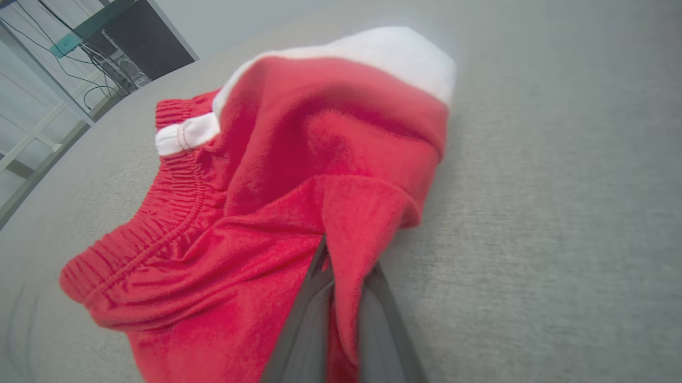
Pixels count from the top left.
How far is point [597, 298] from point [410, 263] in metres? Number only.
Answer:
0.058
If I'm looking through this camera, how far away is point [568, 246] in metres? Number only.
Answer:
0.086
Quick one: depth of point [597, 298] in metres? Number only.
Answer:
0.078
Which is the more distant of point [472, 194] and point [110, 179]?
Answer:
point [110, 179]
